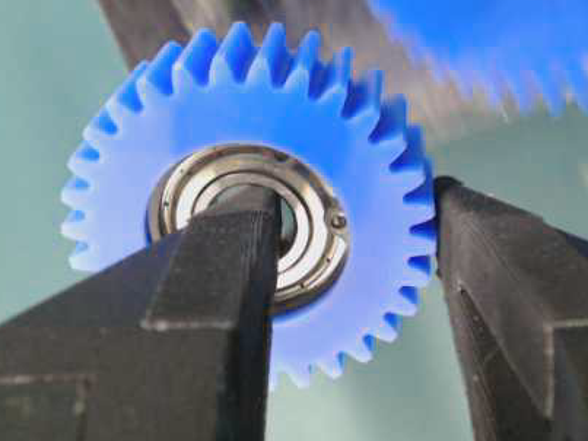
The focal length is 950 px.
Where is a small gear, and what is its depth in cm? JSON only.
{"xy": [210, 119], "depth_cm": 15.9}
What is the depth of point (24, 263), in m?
0.304
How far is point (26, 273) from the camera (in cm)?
30.6
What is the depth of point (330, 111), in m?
0.156
